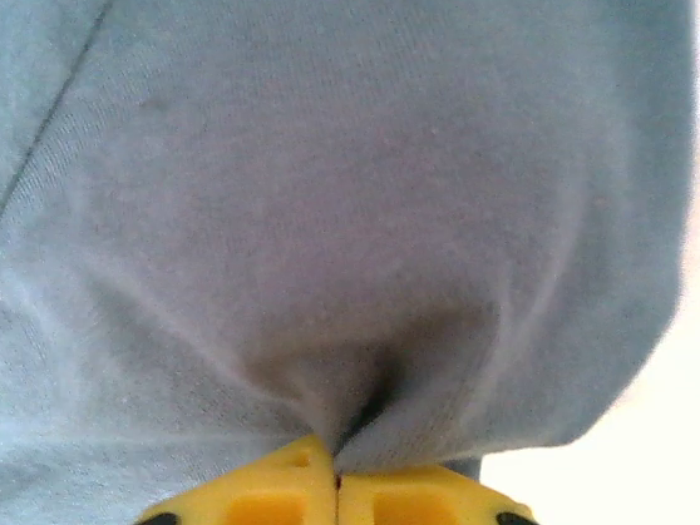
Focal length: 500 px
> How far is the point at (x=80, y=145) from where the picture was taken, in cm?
roughly 8.1cm
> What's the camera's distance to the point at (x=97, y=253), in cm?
roughly 8.4cm
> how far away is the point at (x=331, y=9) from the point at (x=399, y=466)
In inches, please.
roughly 2.8in
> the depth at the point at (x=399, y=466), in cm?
roughly 7.6cm
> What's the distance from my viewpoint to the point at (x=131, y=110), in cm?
roughly 8.0cm
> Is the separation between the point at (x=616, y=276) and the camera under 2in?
no
